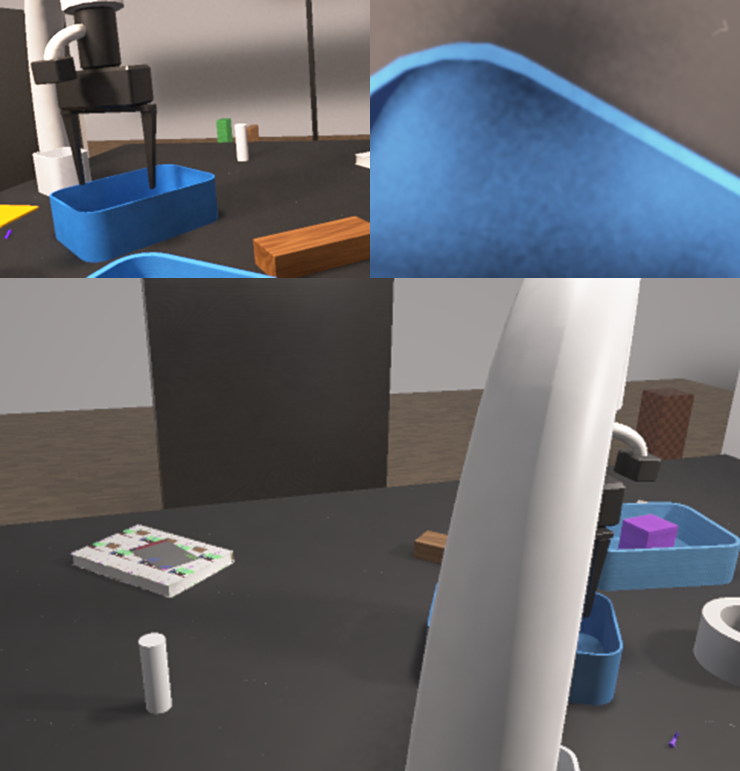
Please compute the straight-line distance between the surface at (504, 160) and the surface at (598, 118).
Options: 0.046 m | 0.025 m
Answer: 0.025 m
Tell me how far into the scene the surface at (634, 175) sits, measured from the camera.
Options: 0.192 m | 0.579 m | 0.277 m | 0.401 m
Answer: 0.192 m
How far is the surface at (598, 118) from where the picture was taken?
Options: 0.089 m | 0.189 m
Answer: 0.189 m
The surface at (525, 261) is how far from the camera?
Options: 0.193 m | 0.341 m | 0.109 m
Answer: 0.193 m
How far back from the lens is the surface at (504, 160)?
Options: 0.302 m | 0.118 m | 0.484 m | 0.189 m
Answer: 0.189 m
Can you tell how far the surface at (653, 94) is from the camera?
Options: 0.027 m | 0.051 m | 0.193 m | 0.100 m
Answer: 0.193 m
